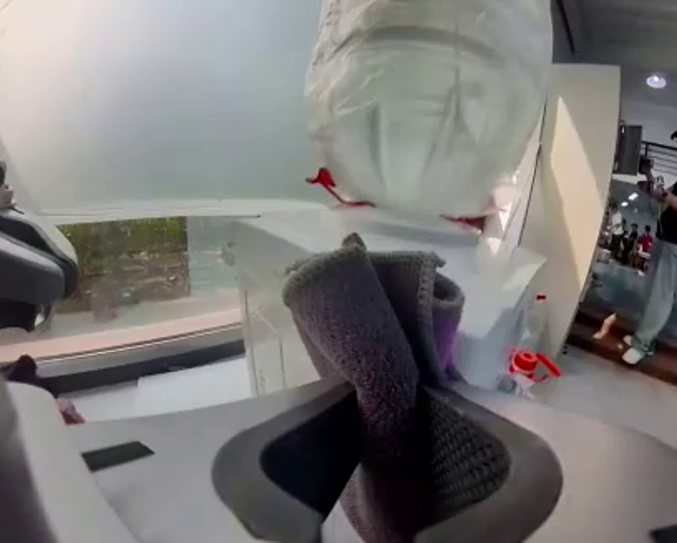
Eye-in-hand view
The grey cloth @ (365, 339) and point (482, 439) sit about 51mm from each other.
Relative to the camera, point (259, 316) sits at a depth of 272mm.
The grey cloth @ (365, 339) is at a depth of 90mm.
The depth of point (360, 258) is 94mm.
Point (491, 440) sits 57mm from the camera.
The camera depth at point (563, 299) is 1043mm.
The image puts point (482, 439) at a depth of 61mm.
By my estimate, point (357, 266) is 93mm from the camera.
